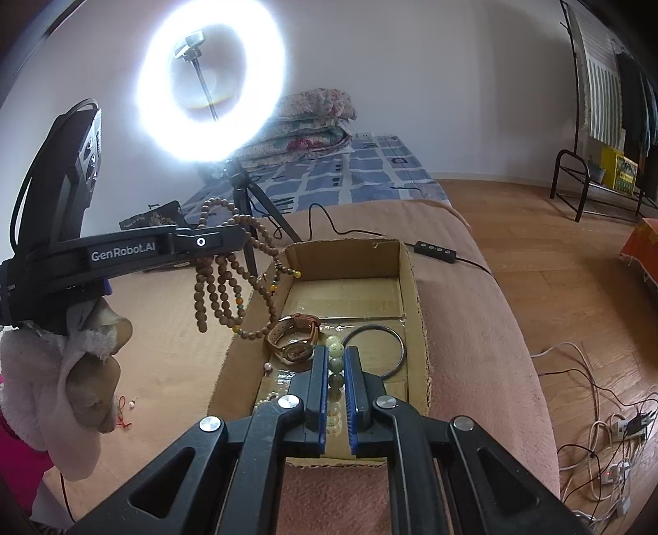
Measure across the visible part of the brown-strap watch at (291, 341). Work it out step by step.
True size ≈ 6.2 cm
Edges: (279, 357), (312, 315)
Apparent size = √((312 - 279)² + (357 - 315)²) = 53 px
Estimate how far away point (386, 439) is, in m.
0.062
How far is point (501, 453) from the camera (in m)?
0.044
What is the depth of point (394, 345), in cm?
26.7
